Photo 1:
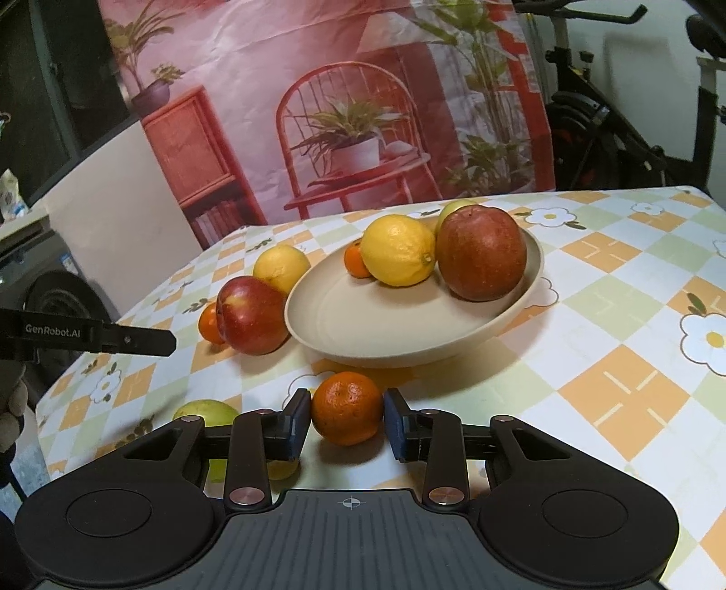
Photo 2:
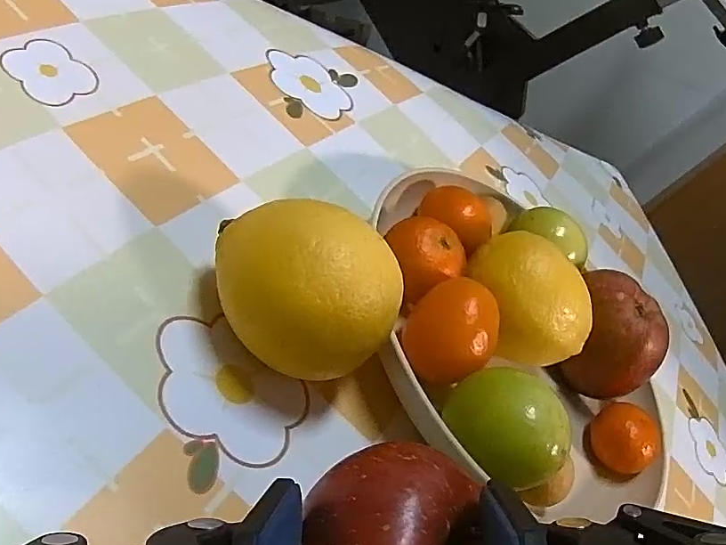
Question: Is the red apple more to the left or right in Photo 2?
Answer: Right.

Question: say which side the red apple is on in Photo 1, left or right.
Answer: Left.

